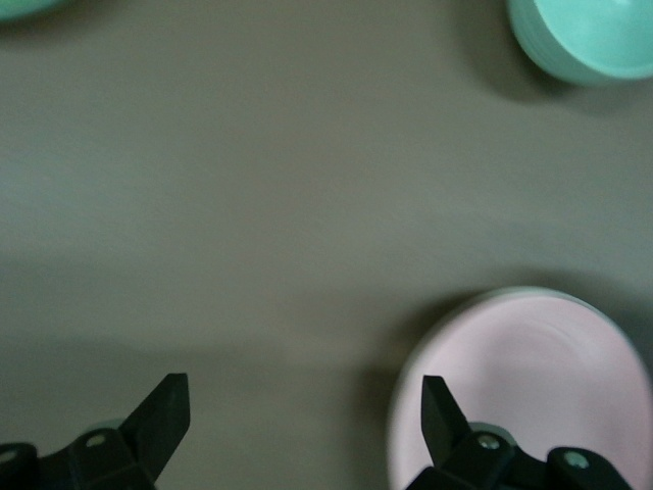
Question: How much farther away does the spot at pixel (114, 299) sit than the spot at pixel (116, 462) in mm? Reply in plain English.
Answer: About 158 millimetres.

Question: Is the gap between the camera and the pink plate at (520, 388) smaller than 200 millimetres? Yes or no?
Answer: No.

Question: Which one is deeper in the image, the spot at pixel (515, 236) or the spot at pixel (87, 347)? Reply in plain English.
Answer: The spot at pixel (515, 236) is further away.

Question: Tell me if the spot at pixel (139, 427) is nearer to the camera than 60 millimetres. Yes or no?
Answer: No.

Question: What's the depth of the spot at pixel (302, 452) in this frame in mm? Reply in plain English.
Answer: The spot at pixel (302, 452) sits about 271 millimetres away.

